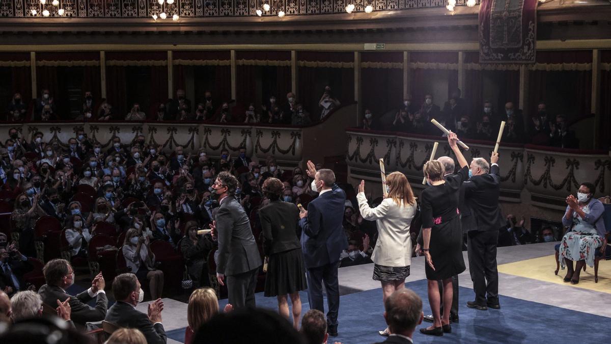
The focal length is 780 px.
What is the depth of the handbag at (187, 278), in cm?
1006.2
